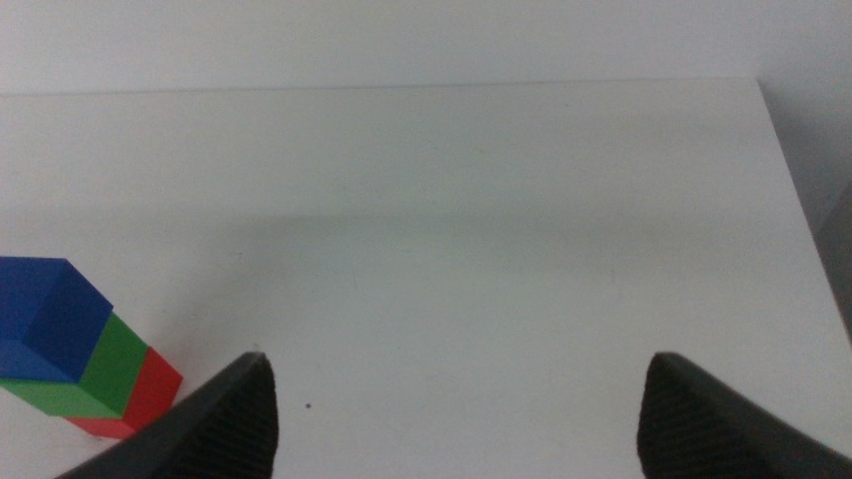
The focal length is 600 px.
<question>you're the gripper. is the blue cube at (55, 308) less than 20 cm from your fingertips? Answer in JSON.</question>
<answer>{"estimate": false}</answer>
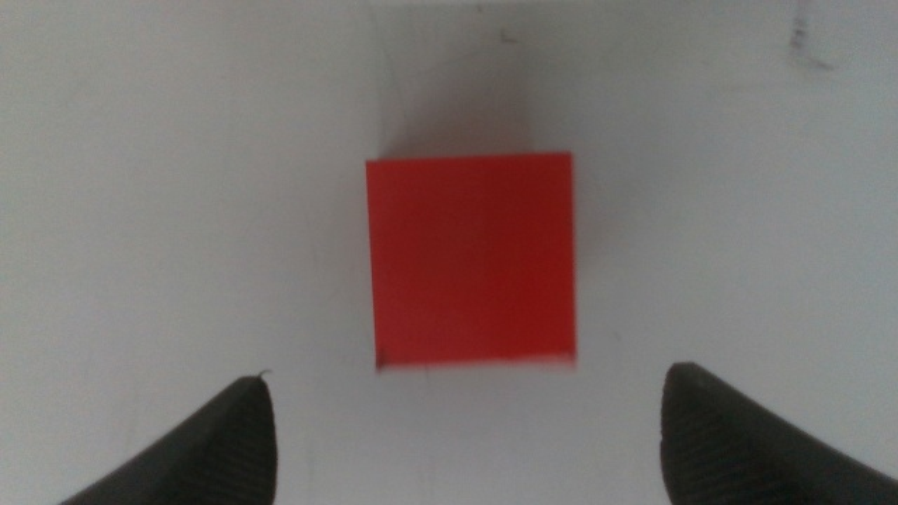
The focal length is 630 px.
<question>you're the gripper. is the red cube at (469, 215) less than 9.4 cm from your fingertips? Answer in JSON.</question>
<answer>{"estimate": true}</answer>
